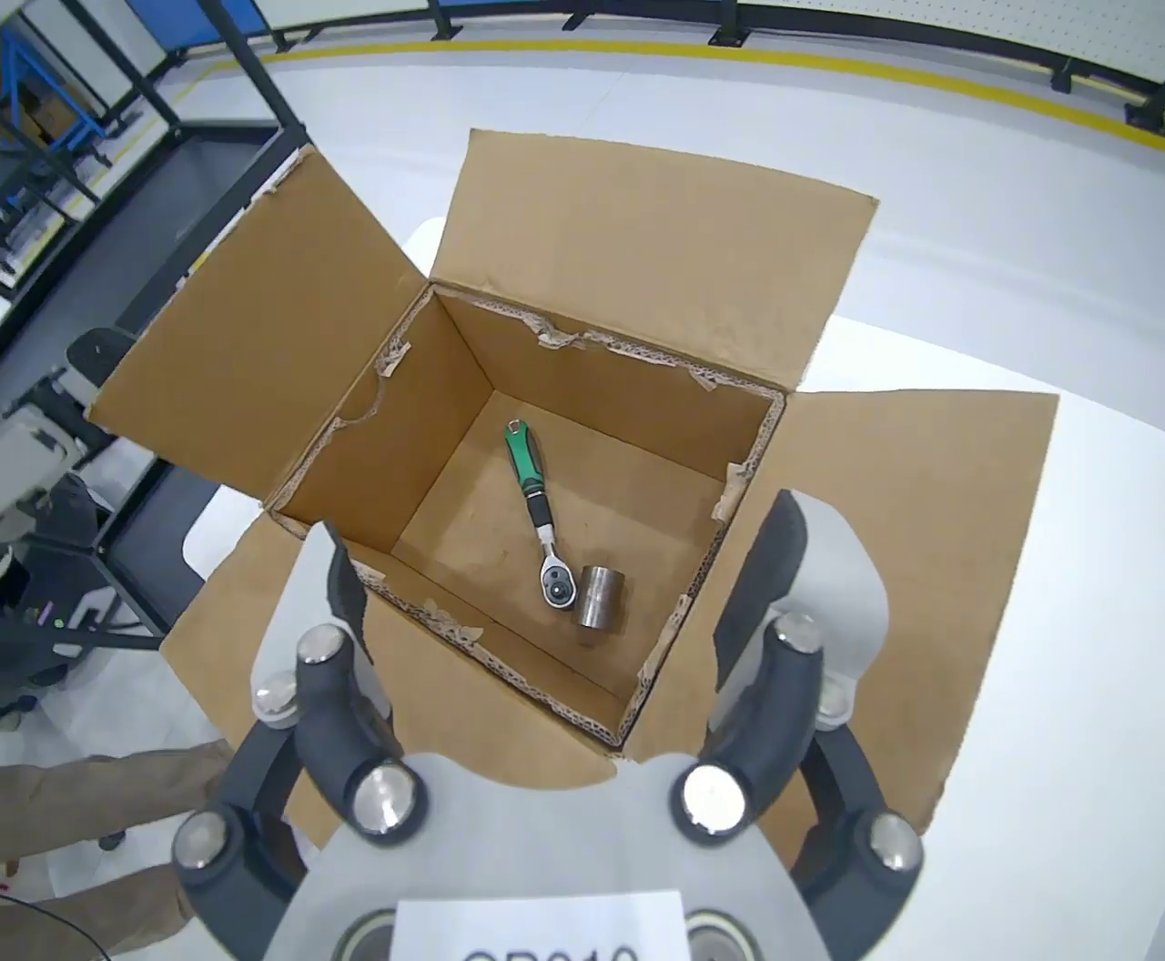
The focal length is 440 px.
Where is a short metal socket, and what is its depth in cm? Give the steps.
Location: (599, 598)
Edges: (596, 630), (603, 566)
Span in the image = sqrt((603 - 596)^2 + (630 - 566)^2) = 64 px
Real span: about 5.2 cm
Distance from the camera = focal length * real span / span in the image = 440 * 5.2 / 64 = 35.8 cm
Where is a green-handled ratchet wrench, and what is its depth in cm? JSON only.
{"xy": [527, 478], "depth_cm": 43.2}
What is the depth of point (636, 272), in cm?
31.2
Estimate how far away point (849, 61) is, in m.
1.57
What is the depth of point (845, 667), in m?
0.08
